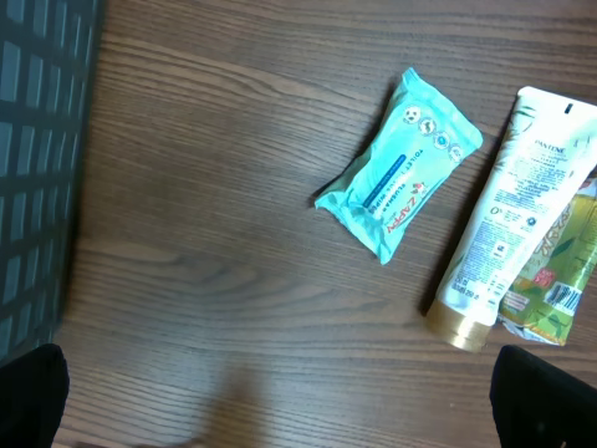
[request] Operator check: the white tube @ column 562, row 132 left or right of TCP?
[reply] Right
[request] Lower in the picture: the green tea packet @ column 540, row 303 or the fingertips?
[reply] The fingertips
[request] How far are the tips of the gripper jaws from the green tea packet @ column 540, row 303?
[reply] 291 mm
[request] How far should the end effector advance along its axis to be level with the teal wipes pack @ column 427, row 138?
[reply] 232 mm
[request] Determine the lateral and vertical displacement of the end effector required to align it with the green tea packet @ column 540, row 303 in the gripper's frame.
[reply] Right by 202 mm, then down by 114 mm
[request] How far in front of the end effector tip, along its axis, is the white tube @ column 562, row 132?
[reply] 238 mm
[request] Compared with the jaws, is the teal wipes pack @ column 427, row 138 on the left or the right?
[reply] Right
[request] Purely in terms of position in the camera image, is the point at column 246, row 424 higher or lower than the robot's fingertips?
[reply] Lower
